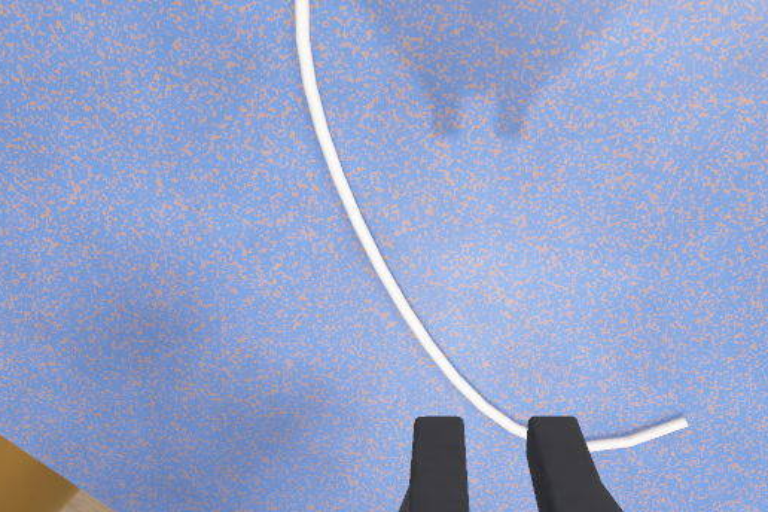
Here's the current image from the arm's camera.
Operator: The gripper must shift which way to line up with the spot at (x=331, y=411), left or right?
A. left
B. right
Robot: A.
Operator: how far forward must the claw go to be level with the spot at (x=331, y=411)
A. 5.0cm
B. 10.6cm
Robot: B.
